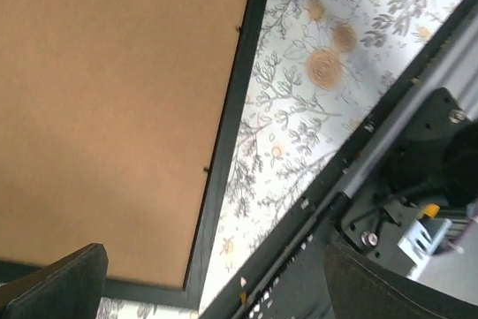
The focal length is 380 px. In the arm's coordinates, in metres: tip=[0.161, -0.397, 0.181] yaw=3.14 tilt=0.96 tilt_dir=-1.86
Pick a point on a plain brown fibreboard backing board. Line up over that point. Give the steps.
Plain brown fibreboard backing board: at (37, 89)
Where the gripper would land: (144, 228)
Offset right in the picture ≈ -0.078 m
Offset up in the picture ≈ 0.101 m
Picture right, in the arm's axes = (cos(yaw), sin(yaw)) = (cos(3.14), sin(3.14)) = (-1.000, 0.002)
Picture up, in the arm's axes = (-sin(yaw), cos(yaw)) = (-0.002, -1.000)
Move = offset right × picture right + offset up × picture up = -0.078 × (-1.000, 0.002) + 0.101 × (-0.002, -1.000) = (0.078, -0.101) m
Target = tip + move = (0.161, -0.397) + (0.078, -0.101) = (0.239, -0.498) m
Length of the move = √(0.078² + (-0.101)²) = 0.128 m
Already lined up (within 0.02 m)? 0.128 ≥ 0.02, so no
